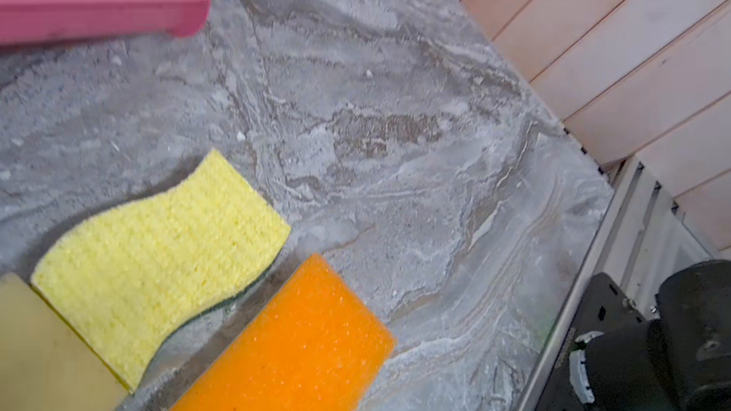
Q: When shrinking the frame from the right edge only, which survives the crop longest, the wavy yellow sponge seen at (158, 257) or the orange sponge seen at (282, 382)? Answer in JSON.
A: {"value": "the wavy yellow sponge"}
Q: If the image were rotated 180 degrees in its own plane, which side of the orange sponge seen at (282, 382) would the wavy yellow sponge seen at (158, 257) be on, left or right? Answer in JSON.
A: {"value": "right"}
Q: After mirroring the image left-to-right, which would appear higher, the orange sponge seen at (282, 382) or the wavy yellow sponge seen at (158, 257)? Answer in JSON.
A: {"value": "the wavy yellow sponge"}
